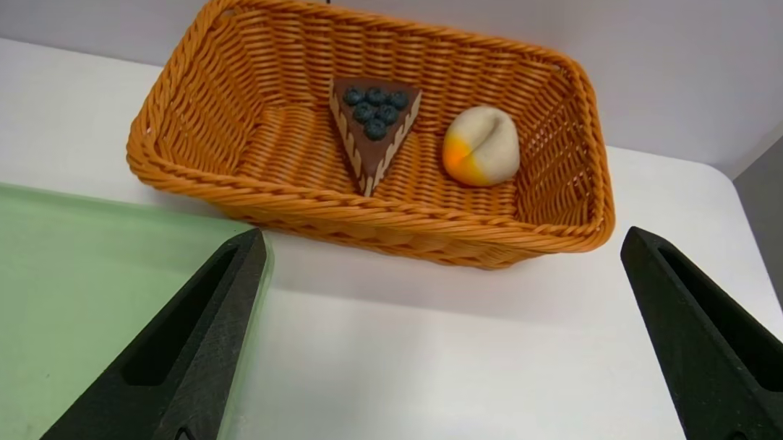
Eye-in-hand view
Q: How much distance lies between the bun at (482, 147) and the cake wedge at (371, 127), point to point?
[A] 0.089 meters [B] 0.158 meters
A: A
Q: With the gripper opened to 0.04 meters, will the bun fit between the fingers?
[A] Yes [B] No
A: B
Q: what is distance of the cake wedge to the camera
[A] 0.337 meters [B] 0.224 meters [C] 0.763 meters [D] 0.507 meters
A: A
